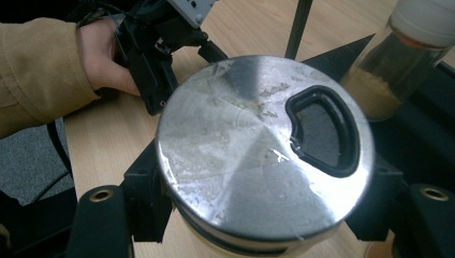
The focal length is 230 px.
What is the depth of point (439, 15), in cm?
16.3
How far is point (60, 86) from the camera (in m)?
0.21
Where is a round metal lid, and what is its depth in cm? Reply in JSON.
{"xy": [257, 196], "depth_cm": 6.3}
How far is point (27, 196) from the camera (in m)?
0.74
